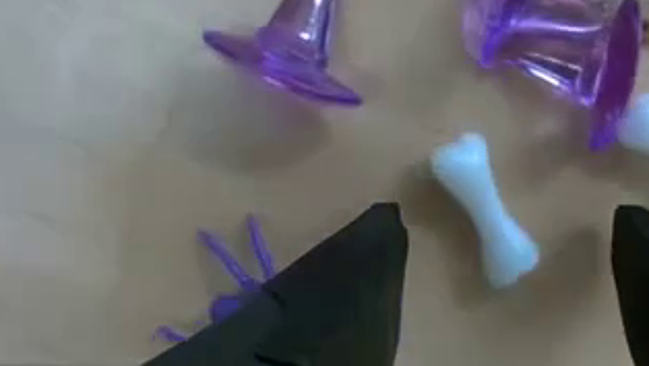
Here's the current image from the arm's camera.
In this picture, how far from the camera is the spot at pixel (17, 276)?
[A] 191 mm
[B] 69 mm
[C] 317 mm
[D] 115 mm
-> D
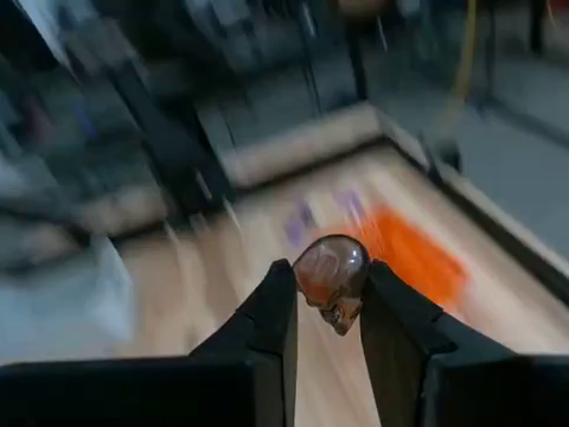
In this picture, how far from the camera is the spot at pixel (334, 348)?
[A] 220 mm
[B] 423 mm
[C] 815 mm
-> B
